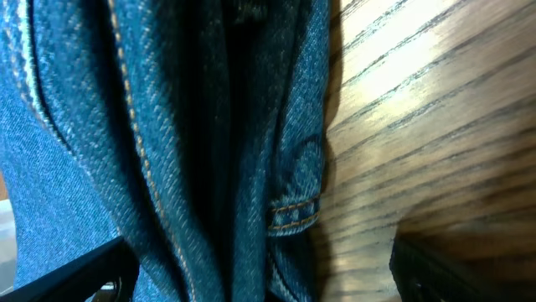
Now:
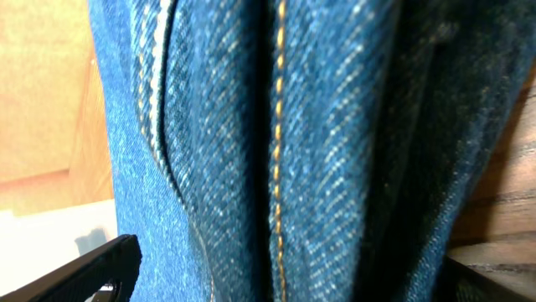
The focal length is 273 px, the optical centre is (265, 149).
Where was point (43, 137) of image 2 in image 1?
out of view
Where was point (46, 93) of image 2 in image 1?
out of view
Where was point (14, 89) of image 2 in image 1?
out of view
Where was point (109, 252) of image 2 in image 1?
on the gripper
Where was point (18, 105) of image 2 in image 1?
out of view
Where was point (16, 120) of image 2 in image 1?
out of view
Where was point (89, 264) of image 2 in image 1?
on the gripper
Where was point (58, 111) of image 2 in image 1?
out of view
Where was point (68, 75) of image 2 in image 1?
out of view
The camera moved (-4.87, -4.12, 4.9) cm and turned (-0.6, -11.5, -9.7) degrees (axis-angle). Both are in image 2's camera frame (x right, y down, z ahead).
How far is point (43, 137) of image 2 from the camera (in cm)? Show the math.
In image 1: out of view, so can't triangulate
Depth: about 62.8 cm
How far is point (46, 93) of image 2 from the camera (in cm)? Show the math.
In image 1: out of view, so can't triangulate
Depth: about 47.2 cm
